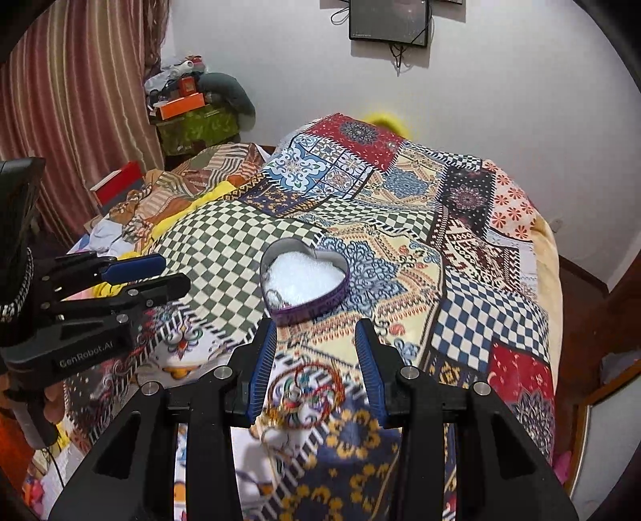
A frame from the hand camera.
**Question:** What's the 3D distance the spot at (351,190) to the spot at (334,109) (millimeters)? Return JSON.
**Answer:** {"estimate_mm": 1065}

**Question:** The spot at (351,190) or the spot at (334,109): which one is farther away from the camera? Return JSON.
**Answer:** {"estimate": "spot at (334,109)"}

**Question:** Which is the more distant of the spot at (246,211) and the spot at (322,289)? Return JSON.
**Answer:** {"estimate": "spot at (246,211)"}

